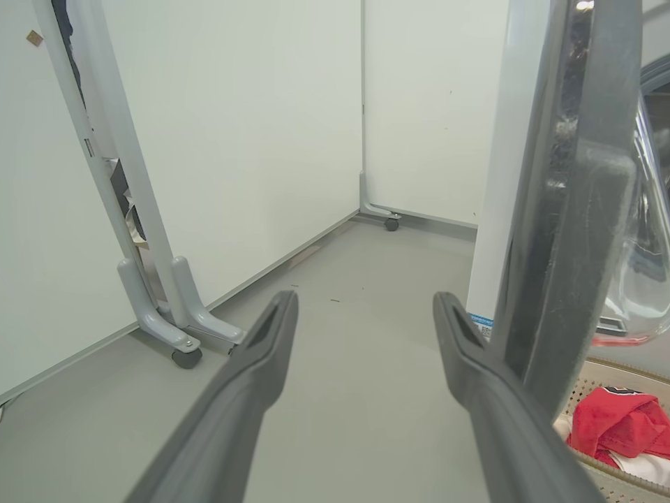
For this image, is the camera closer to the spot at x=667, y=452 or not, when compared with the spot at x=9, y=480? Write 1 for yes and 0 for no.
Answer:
1
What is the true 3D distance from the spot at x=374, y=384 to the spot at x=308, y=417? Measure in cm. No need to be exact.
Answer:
15 cm
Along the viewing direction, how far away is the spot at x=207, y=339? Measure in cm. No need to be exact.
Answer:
77 cm
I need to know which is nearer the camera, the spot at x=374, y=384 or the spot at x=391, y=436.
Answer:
the spot at x=391, y=436
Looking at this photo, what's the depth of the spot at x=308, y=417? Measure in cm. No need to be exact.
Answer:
60 cm
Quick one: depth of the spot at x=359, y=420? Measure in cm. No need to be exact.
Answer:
60 cm
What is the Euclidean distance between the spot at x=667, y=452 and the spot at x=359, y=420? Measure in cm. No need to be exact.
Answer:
46 cm
